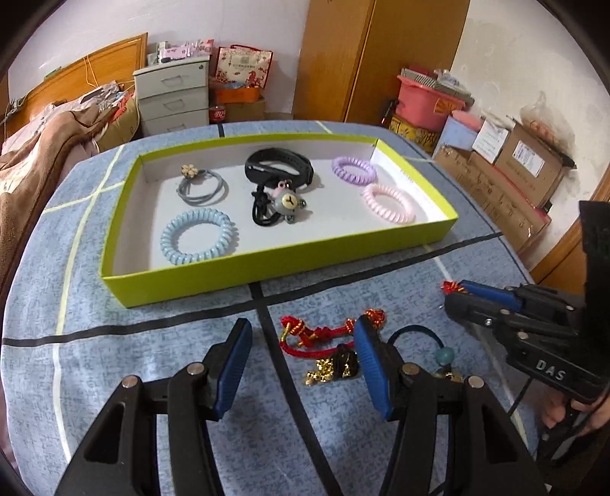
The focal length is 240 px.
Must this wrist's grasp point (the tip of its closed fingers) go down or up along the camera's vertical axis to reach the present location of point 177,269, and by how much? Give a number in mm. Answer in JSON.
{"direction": "up", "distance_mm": 31}

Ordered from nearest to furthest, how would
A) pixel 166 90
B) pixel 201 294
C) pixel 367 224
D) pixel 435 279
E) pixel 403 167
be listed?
pixel 201 294
pixel 435 279
pixel 367 224
pixel 403 167
pixel 166 90

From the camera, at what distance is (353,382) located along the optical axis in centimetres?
11.6

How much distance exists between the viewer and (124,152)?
0.756 feet

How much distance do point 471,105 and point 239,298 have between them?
1.292 metres

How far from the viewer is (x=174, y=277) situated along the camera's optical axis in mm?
111

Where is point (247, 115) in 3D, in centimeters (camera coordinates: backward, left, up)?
(-128.2, 35.5, 96.0)

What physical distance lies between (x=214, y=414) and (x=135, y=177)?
20.2 cm

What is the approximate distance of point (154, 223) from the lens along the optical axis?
0.533ft

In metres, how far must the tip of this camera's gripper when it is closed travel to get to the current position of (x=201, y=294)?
0.064

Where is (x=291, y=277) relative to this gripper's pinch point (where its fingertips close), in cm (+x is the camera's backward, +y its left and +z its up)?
(-2.2, 0.6, 2.5)

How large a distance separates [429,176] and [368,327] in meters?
0.285

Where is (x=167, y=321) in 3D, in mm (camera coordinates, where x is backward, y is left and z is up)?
(-119, 80, -35)

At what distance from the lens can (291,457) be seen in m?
0.087

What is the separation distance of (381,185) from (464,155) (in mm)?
711

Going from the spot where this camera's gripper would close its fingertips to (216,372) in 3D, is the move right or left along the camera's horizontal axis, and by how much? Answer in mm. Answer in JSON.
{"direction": "left", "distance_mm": 31}

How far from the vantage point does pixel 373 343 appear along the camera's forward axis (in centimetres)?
9.4

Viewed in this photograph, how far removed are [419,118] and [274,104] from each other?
113.2cm

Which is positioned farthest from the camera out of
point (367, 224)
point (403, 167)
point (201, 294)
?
point (403, 167)

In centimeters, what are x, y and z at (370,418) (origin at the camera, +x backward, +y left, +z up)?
(-10.3, -3.7, -8.5)

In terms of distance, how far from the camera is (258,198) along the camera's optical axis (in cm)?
17.9

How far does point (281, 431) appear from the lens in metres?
0.096

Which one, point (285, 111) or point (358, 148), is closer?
point (358, 148)

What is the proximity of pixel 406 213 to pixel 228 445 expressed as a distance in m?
0.233

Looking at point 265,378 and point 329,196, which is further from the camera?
point 329,196

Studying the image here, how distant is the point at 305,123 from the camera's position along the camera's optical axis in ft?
1.053

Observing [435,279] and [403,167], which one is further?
[403,167]
